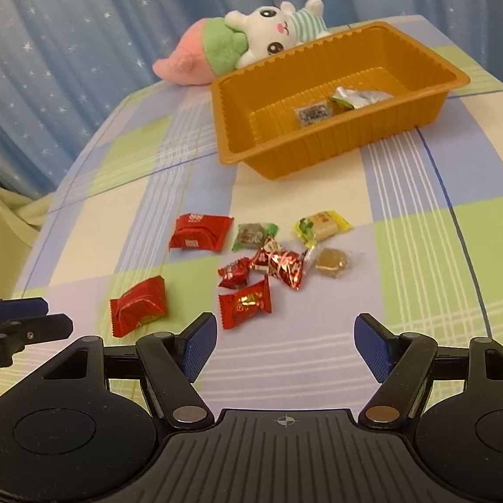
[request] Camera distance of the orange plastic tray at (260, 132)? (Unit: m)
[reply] 0.424
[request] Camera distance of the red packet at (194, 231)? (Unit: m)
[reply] 0.317
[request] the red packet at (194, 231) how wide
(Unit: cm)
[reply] 3.5
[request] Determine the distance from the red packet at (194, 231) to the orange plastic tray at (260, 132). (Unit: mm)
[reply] 181
